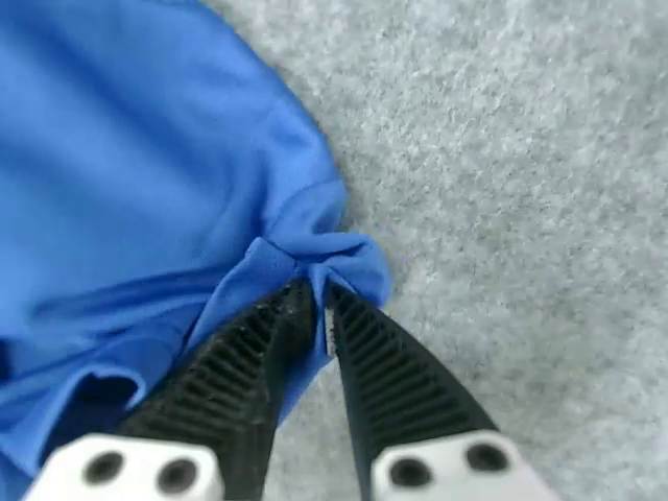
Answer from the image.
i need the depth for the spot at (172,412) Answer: approx. 86 mm
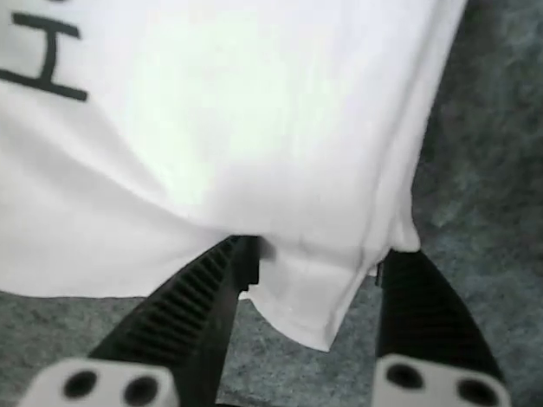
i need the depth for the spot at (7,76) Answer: approx. 106 mm
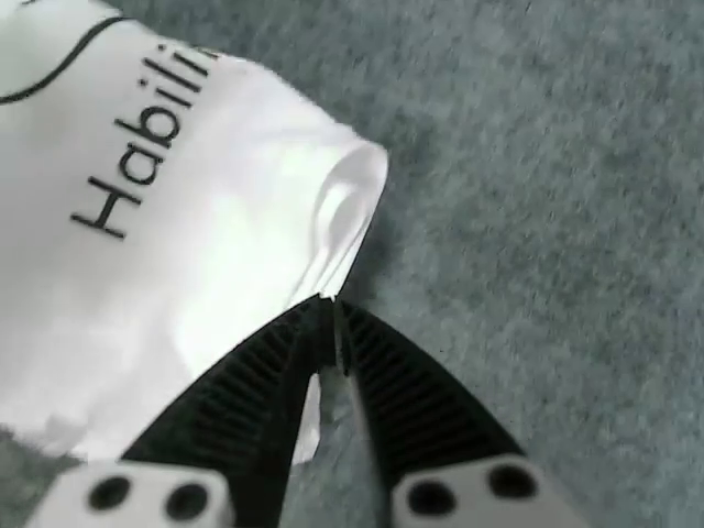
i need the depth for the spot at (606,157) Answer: approx. 223 mm
